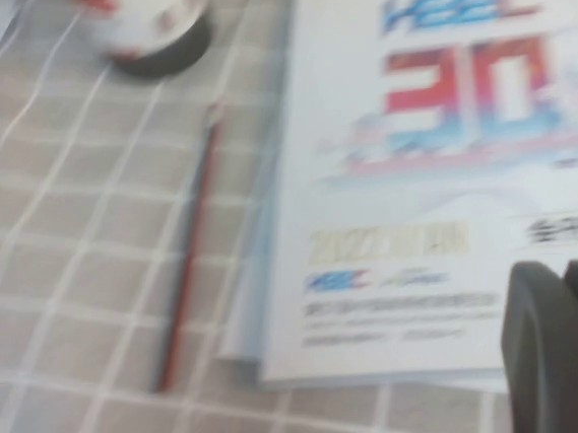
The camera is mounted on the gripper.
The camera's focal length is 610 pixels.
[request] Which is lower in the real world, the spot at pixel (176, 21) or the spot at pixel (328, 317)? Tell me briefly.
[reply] The spot at pixel (328, 317) is lower.
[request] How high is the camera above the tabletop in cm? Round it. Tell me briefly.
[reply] The camera is at 30 centimeters.
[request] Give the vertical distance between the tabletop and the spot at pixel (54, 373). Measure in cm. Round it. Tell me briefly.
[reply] Its height is 0 centimeters.
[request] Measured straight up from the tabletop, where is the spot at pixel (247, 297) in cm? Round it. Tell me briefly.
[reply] It's 0 centimeters up.
